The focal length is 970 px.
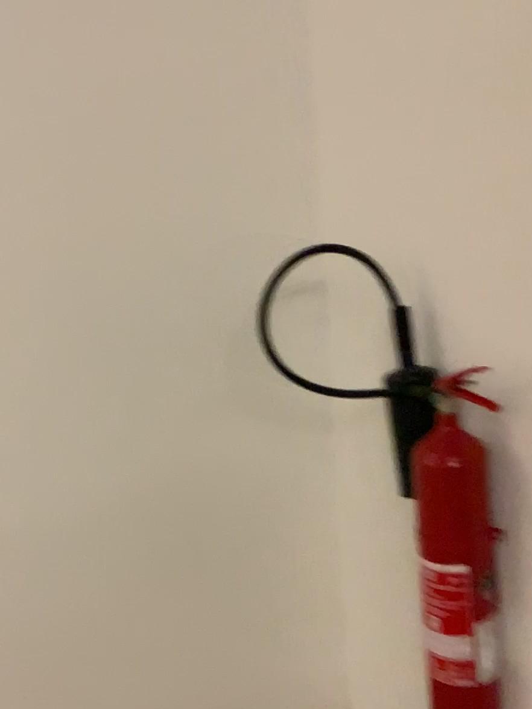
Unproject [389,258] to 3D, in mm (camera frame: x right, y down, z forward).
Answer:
(252, -196, 2015)

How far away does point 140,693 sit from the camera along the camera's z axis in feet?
7.42

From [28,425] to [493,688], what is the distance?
110 centimetres

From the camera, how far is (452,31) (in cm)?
175

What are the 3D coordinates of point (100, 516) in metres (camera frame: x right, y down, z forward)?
(-0.38, 0.37, 2.16)

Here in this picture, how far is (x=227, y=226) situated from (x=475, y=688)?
1082 millimetres

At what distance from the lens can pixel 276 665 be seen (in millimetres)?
2347

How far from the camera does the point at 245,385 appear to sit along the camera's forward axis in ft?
7.28

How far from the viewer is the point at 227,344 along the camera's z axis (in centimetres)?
220

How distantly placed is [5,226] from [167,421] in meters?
0.55

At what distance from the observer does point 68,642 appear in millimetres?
2191

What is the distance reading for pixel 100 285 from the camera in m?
2.08

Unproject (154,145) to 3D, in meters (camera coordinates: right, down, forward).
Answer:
(-0.24, -0.44, 2.07)

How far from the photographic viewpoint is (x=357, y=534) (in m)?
2.22

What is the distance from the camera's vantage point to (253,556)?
2.28 meters
